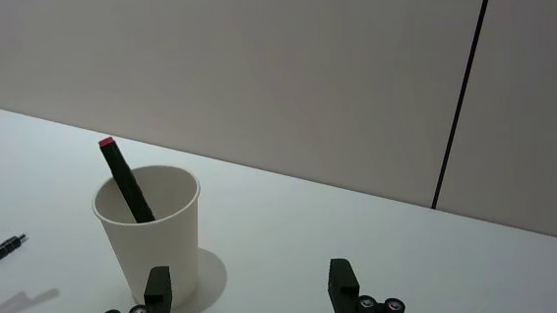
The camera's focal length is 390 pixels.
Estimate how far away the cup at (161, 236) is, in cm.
32.5
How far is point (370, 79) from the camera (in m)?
0.432
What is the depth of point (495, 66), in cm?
37.0
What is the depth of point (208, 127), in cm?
56.8
